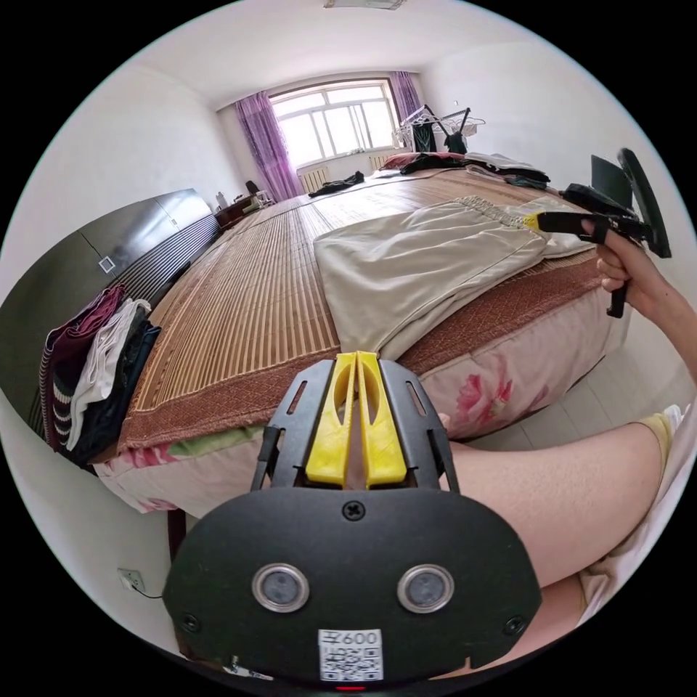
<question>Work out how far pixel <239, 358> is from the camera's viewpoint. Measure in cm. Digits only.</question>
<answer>36.6</answer>
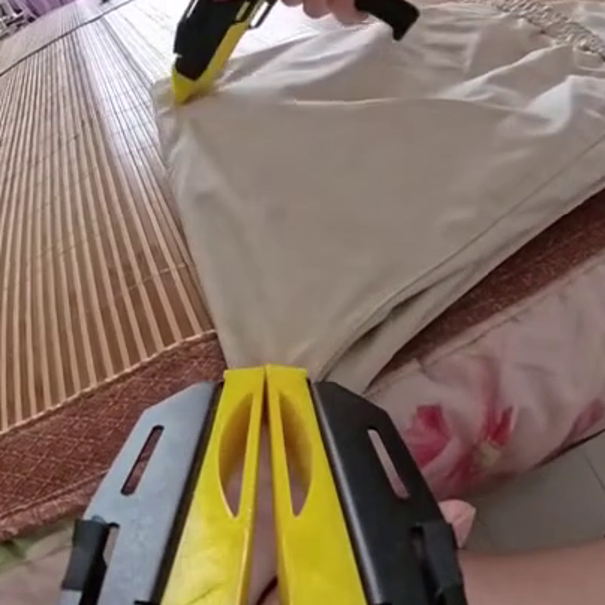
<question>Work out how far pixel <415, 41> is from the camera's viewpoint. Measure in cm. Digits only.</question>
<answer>47.1</answer>
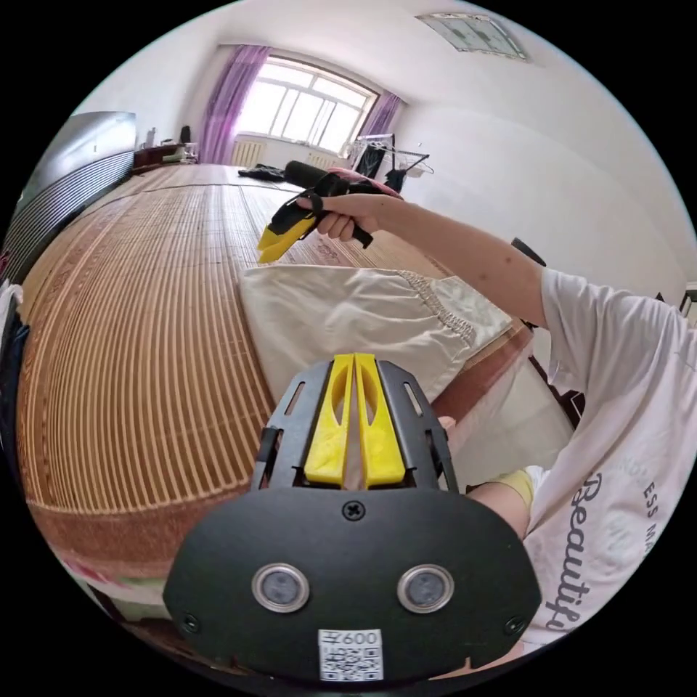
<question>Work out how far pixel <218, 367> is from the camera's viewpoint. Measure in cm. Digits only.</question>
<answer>30.4</answer>
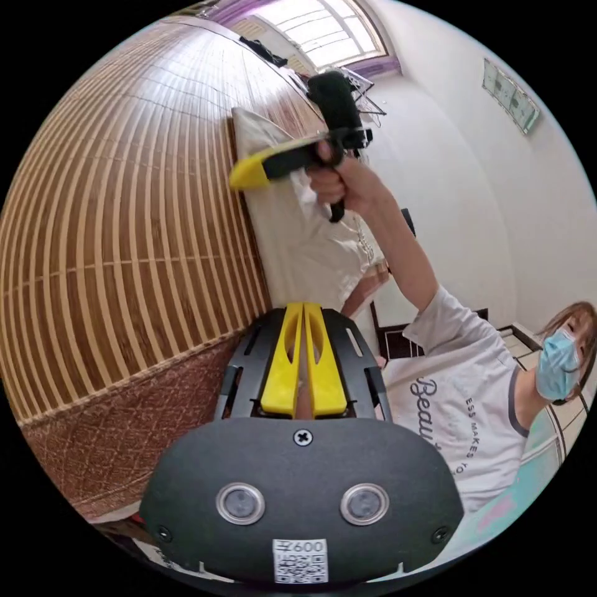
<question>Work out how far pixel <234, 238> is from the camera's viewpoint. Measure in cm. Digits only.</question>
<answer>21.3</answer>
